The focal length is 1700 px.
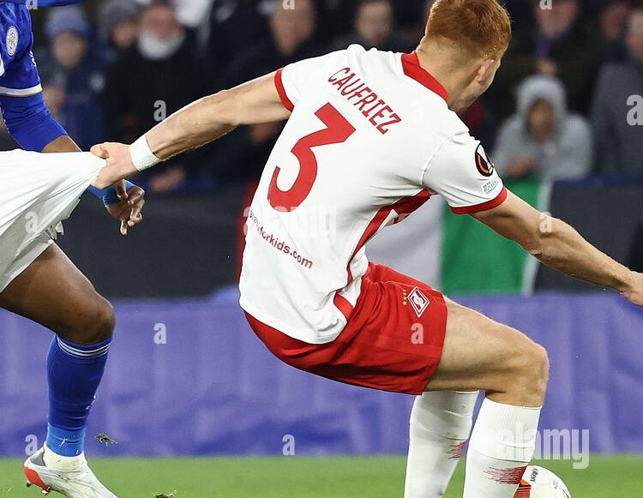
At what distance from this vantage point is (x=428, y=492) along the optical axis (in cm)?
638

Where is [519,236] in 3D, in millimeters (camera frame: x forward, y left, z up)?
(5956, -692, 45)

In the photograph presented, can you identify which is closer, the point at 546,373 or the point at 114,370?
the point at 546,373

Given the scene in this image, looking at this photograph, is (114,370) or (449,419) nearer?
(449,419)

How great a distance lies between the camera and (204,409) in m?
11.6

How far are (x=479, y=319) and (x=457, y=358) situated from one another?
199 millimetres

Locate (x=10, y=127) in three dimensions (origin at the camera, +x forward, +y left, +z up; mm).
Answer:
(7157, 1309, 513)

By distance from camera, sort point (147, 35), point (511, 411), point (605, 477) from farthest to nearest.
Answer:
point (147, 35) > point (605, 477) > point (511, 411)

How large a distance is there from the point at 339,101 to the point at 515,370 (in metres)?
1.14

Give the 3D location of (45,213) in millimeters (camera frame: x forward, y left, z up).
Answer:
(6425, 1042, 136)

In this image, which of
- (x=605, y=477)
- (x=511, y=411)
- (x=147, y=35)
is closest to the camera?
(x=511, y=411)

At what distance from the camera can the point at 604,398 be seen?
11.4 metres

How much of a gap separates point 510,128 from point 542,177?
473 mm

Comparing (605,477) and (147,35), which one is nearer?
(605,477)

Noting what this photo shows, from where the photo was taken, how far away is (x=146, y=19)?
1345cm

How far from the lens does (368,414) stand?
11538 mm

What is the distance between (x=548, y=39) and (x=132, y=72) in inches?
132

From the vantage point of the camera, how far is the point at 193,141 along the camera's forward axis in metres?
6.21

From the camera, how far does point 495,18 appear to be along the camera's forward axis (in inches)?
236

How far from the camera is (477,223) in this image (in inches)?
459

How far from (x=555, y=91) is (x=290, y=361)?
7.32 m

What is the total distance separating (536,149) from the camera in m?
12.8

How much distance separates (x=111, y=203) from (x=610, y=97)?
6776mm
